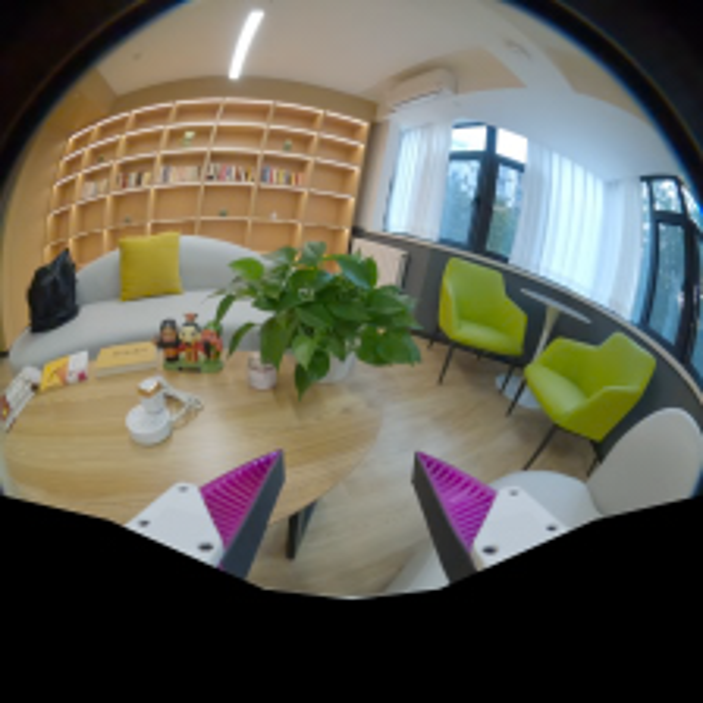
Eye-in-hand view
So how far away from us is point <196, 431> in this picture?
Options: 450 mm | 647 mm
-> 450 mm
closest to cam between the white cup at <149, 412> and point <186, 211>?
Options: point <186, 211> | the white cup at <149, 412>
-> the white cup at <149, 412>
Depth difference? point <381, 466> vs. the leafy green plant at <315, 305>.
Options: 323 mm | 584 mm
-> 584 mm
Where along the depth axis is the grey sofa at <202, 305>, counting from the camera?
Options: 1999 mm | 1156 mm
-> 1156 mm
How far from the grey sofa at <202, 305> is the white cup at <149, 412>?
Options: 553 mm | 881 mm
-> 881 mm
Tell me whether point <127, 280> is closer to the camera than point <484, 183>.
Options: Yes | No
-> Yes
What's the depth to point <343, 202>?
Options: 8162 mm | 1812 mm | 4942 mm | 2992 mm
-> 2992 mm
